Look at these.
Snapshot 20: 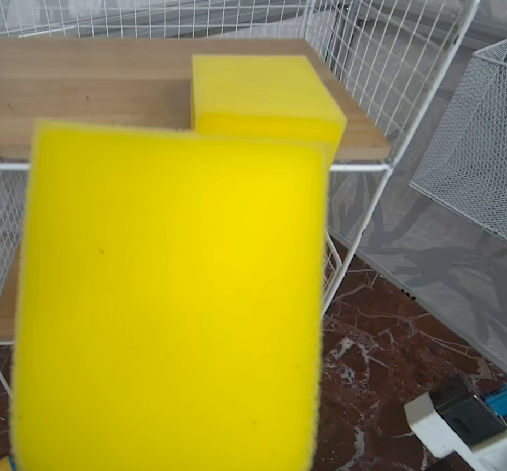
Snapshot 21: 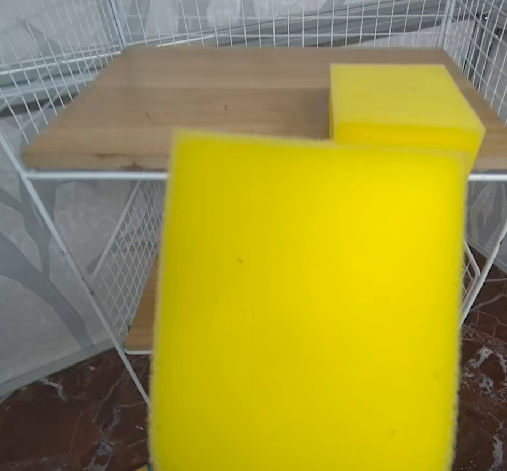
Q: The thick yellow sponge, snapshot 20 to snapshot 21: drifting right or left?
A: right
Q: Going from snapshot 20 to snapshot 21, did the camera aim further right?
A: no
